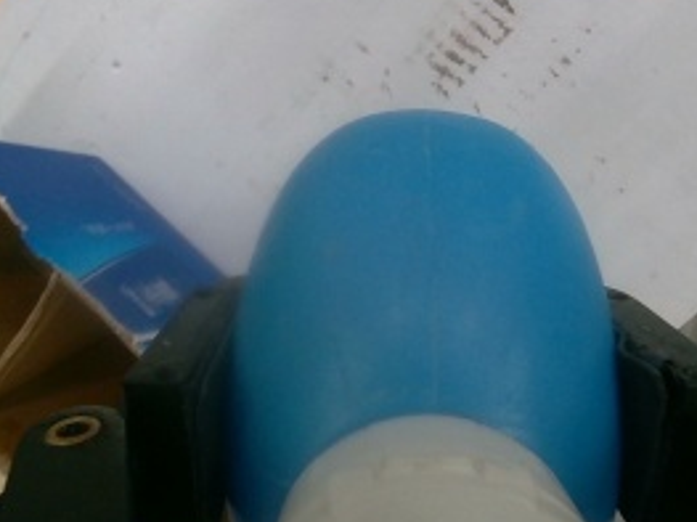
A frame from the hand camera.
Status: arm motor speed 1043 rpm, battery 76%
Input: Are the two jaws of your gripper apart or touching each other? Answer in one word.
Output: Apart
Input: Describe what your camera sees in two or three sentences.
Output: A smooth, rounded blue plastic bottle with a whitish cap fills the middle of the view, between two dark gripper jaws. To the left is a blue cardboard piece with brown cardboard showing beside it. The surface behind is pale, with some dark marks and specks.
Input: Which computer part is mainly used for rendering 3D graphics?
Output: The graphics card (GPU)
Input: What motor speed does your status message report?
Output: 1043 rpm
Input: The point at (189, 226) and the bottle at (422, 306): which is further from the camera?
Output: point at (189, 226)
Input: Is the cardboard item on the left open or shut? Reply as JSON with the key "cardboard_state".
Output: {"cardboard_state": "open"}
